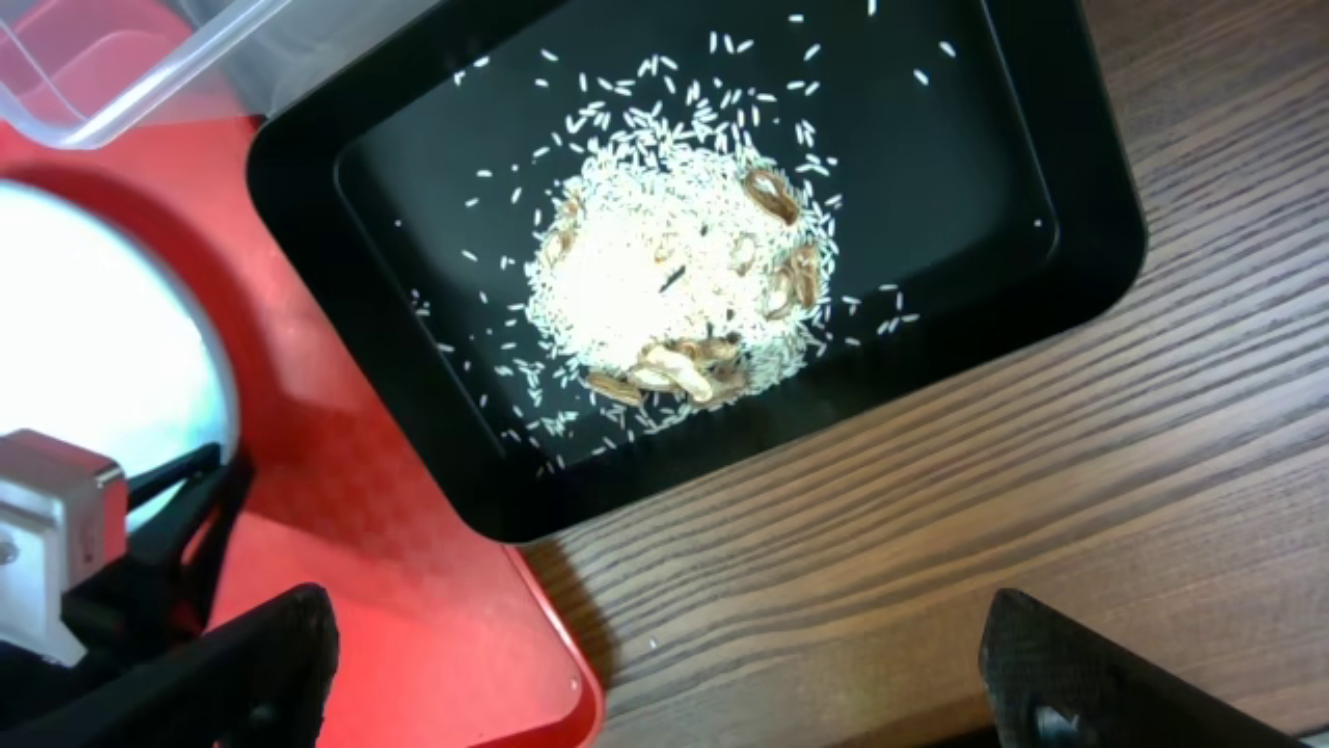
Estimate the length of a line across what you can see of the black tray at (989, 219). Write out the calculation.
Real size ≈ 27.0 cm
Edges: (339, 329), (1089, 40)
Size in pixels = sqrt((1089 - 339)^2 + (329 - 40)^2) = 804 px
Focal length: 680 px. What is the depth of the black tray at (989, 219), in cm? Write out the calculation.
Depth = focal length * real size / size in pixels = 680 * 27.0 / 804 = 22.8 cm
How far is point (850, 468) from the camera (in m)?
0.296
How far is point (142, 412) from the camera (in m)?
0.326
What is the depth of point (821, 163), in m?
0.250
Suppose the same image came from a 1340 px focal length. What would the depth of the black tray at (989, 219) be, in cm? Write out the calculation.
Depth = focal length * real size / size in pixels = 1340 * 27.0 / 804 = 45.0 cm
